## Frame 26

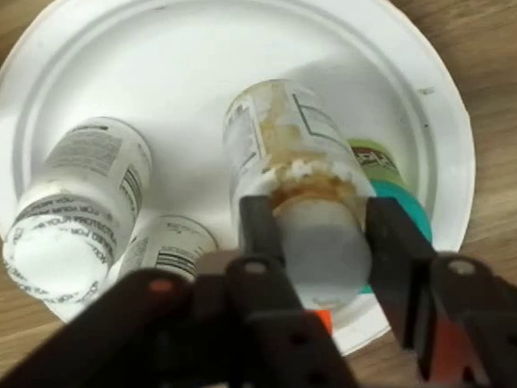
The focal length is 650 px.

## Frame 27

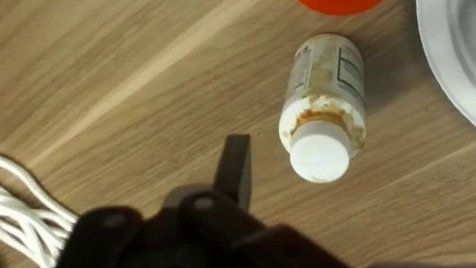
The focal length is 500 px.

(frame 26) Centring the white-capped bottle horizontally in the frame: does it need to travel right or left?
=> right
